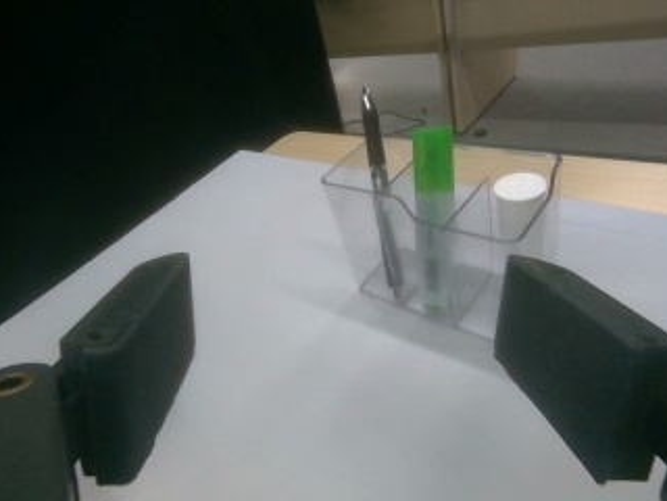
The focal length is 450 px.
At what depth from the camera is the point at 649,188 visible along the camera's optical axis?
39.6 cm

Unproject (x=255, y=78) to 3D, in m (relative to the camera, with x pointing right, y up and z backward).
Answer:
(-0.242, 0.529, -1.379)

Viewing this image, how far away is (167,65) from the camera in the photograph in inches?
44.54

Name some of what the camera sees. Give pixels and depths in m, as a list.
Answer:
- holder (447,251): 0.260 m
- white cylinder (520,205): 0.247 m
- black pen (376,197): 0.269 m
- green-capped marker (432,157): 0.283 m

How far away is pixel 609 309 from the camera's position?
0.250 feet

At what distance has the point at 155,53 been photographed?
1.097 metres

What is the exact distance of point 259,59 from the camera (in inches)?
55.60

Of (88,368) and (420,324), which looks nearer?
(88,368)

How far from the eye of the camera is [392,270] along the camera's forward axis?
0.307m

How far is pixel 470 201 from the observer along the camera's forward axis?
274 mm

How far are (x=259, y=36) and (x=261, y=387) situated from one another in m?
1.308

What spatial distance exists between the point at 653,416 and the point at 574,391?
0.012 meters

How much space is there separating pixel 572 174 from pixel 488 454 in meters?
0.300

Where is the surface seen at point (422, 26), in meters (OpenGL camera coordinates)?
(0.320, 0.816, -1.668)

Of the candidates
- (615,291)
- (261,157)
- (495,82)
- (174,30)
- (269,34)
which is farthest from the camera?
(495,82)

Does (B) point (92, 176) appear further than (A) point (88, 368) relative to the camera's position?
Yes

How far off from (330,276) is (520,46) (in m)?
1.518

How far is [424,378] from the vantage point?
0.930ft
